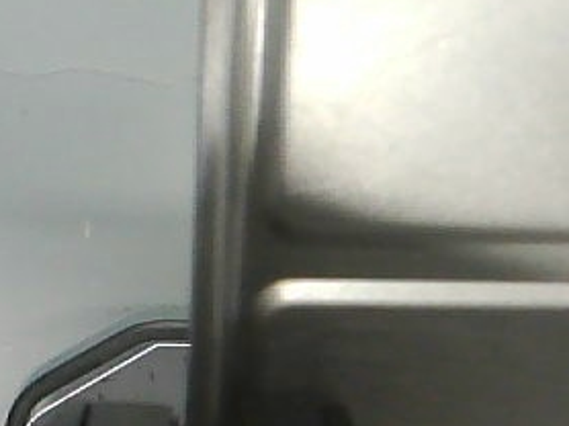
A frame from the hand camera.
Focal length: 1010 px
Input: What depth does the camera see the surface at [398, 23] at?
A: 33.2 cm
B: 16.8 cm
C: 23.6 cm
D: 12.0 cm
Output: D
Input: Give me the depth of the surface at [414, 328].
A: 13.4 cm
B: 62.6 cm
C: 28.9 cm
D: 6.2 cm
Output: A
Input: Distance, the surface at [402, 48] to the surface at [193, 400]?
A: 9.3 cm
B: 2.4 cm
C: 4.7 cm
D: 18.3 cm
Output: C
